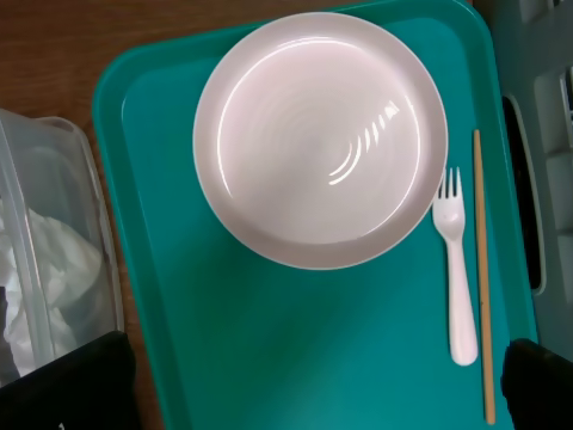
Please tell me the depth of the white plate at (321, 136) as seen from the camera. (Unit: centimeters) 30 centimeters
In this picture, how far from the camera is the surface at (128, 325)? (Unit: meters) 0.32 meters
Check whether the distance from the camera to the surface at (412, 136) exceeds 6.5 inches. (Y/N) Y
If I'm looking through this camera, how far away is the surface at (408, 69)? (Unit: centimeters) 28 centimeters
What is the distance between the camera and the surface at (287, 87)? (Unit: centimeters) 29 centimeters
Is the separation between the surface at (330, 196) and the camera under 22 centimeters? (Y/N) N
